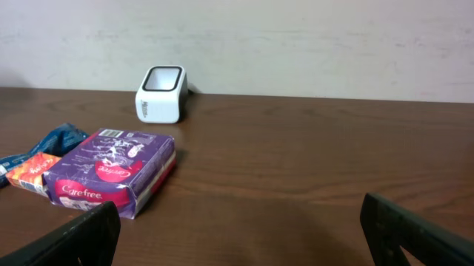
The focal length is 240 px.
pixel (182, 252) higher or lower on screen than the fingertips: lower
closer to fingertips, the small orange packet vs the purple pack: the purple pack
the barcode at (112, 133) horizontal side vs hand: left
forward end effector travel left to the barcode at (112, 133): 24.4 cm
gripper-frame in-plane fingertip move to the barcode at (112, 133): 18.0 cm to the left; 7.6 cm down
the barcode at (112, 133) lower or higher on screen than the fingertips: higher
